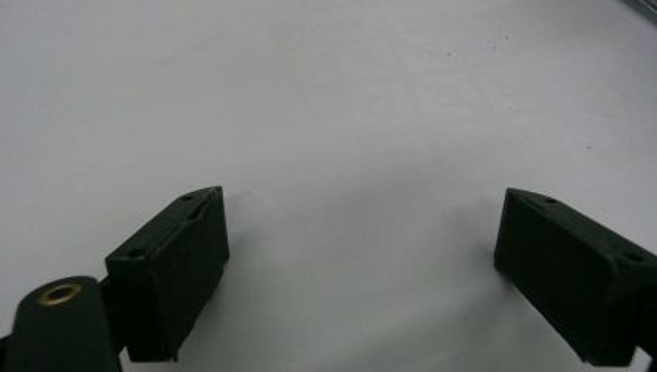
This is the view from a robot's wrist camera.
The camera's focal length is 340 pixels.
**Question:** Of pixel <287, 169> and pixel <515, 123>, which is a longer way from the camera?
**Answer:** pixel <515, 123>

**Question:** Of pixel <140, 47> and pixel <206, 155>, which is a longer way from the camera?
**Answer:** pixel <140, 47>

**Question:** Of pixel <214, 78> and pixel <262, 210>, which is a longer way from the camera?
**Answer:** pixel <214, 78>

**Question:** how far apart pixel <206, 155> and pixel <287, 169>
[inches]
**Answer:** 1.5

